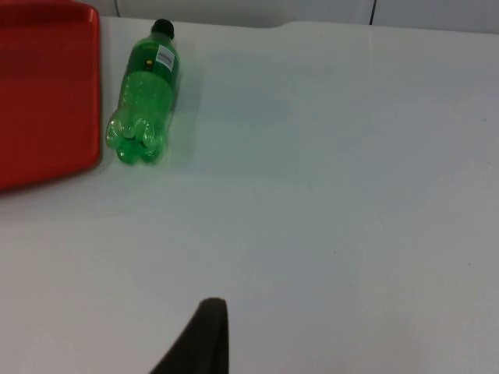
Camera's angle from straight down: 41°
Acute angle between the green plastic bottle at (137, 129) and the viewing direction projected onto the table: 5°
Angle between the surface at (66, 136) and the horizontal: 1°
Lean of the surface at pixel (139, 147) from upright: 7°
